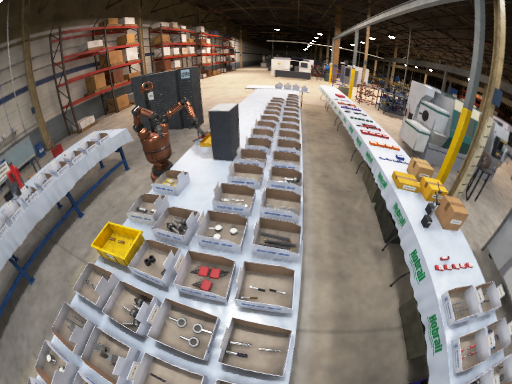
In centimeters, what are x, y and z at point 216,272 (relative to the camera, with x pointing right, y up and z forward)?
(-24.5, -49.9, 116.2)

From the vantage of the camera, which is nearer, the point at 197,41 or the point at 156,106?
the point at 156,106

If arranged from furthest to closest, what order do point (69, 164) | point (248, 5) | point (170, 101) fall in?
point (248, 5) → point (170, 101) → point (69, 164)

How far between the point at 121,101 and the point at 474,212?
14.625 meters

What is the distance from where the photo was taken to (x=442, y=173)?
277.1 cm

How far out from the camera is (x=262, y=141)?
256.7cm

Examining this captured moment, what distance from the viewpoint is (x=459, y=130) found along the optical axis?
219.1cm

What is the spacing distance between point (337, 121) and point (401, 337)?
6278 millimetres

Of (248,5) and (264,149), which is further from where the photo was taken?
(248,5)

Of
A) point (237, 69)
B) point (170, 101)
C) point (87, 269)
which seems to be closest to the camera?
point (87, 269)

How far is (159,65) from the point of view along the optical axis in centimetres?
1139.7

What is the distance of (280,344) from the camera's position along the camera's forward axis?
0.825m

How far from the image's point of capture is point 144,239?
1.297m

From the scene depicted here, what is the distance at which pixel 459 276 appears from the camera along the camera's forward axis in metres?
0.945

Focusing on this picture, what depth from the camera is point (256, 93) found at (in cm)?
575.9

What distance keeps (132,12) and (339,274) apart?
16.255m

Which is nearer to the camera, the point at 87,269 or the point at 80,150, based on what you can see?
the point at 87,269

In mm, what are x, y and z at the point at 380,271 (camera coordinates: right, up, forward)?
(1431, -914, 1878)

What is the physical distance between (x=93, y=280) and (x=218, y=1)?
2276.7cm

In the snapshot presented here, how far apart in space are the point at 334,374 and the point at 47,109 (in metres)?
11.820

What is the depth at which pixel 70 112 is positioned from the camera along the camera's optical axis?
625.5 centimetres

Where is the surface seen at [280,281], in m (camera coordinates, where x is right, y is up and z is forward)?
(0.149, -0.545, 1.135)

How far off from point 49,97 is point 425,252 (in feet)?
39.918
